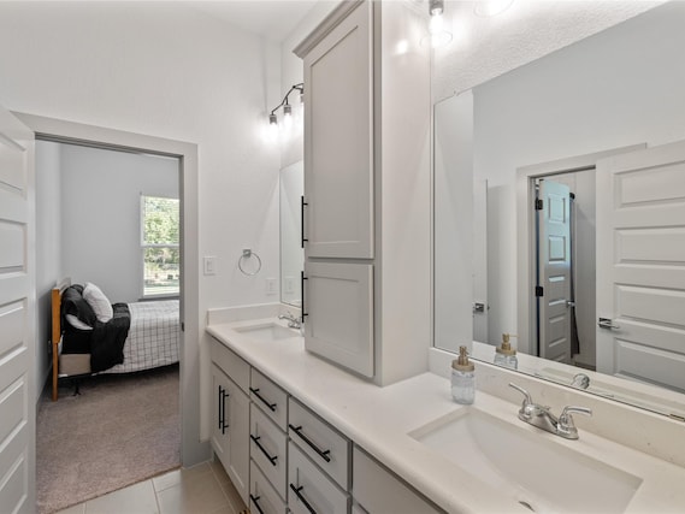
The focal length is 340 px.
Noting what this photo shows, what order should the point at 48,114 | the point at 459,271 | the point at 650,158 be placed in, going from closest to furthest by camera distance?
1. the point at 650,158
2. the point at 459,271
3. the point at 48,114

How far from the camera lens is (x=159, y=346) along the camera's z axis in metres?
3.38

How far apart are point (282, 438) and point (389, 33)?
1.61 metres

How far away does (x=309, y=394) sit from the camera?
1158 mm

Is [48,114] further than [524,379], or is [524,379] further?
[48,114]

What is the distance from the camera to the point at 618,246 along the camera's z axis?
3.27ft

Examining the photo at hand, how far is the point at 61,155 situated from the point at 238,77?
11.8 ft

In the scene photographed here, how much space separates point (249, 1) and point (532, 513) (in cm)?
274

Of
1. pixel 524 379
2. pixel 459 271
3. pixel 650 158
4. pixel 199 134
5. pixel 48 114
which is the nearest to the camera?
pixel 650 158

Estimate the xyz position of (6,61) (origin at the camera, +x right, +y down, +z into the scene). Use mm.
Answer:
(-1628, -943, 1545)

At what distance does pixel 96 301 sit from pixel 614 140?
409 centimetres

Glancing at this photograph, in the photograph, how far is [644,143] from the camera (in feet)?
3.04

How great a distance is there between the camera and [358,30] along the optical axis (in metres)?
1.31

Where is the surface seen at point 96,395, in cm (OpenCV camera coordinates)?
(-227, 128, 299)

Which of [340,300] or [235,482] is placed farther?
[235,482]

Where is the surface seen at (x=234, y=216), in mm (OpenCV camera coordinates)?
(-755, -283, 2283)

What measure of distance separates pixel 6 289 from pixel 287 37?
2275mm

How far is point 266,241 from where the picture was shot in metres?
2.43

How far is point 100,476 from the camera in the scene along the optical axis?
194 cm

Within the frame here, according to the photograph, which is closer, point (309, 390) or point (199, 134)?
point (309, 390)

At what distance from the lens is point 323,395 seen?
1.16 meters

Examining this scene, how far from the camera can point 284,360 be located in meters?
1.51

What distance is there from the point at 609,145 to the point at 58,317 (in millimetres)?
3996
